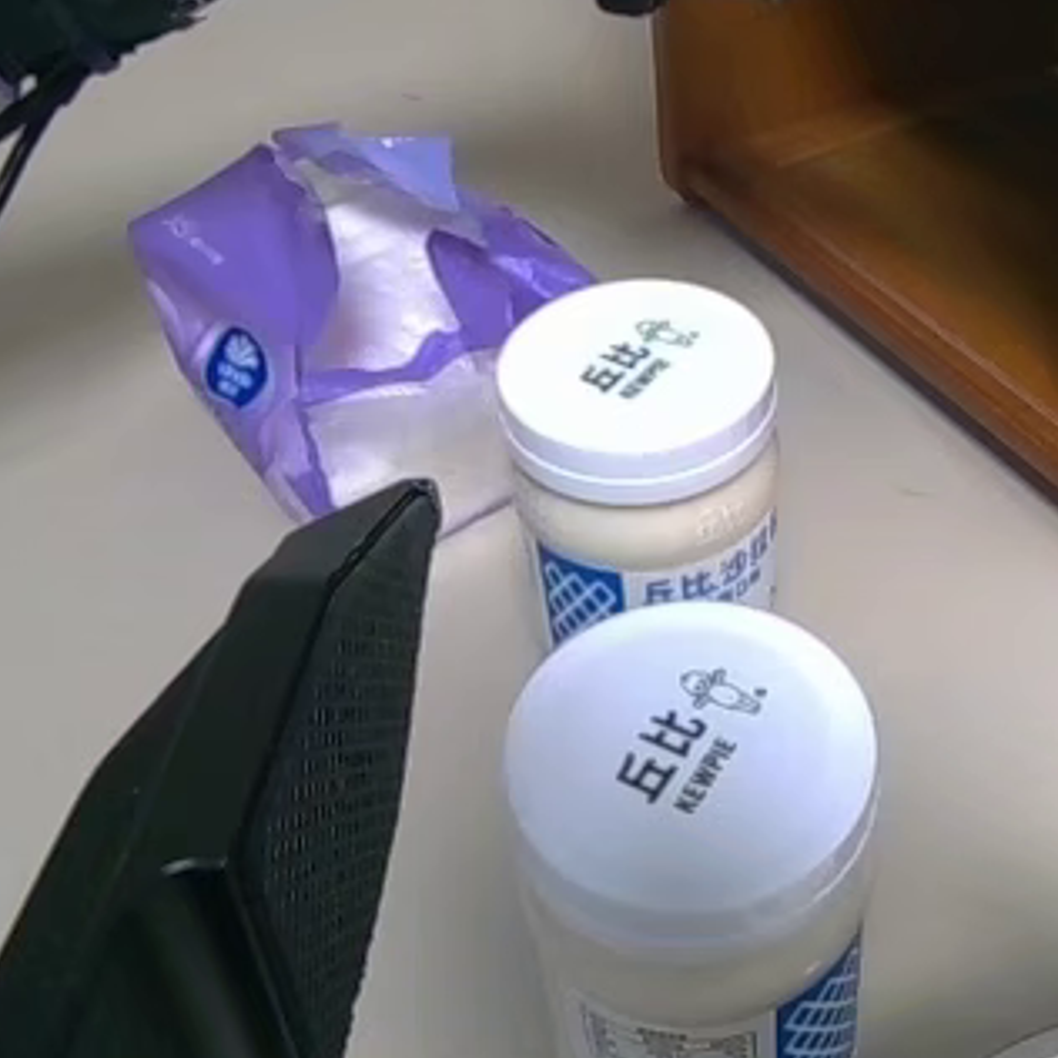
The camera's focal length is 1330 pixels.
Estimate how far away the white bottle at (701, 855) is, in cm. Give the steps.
Physical span ≈ 4.4 cm
Edge pixels: (520, 855), (868, 855)
Span in pixels = 868 - 520 = 348 px
Depth = focal length * physical span / span in pixels = 1330 * 4.4 / 348 = 16.8 cm
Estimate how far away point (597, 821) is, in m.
0.164
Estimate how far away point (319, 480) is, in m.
0.297
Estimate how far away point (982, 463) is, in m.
0.346
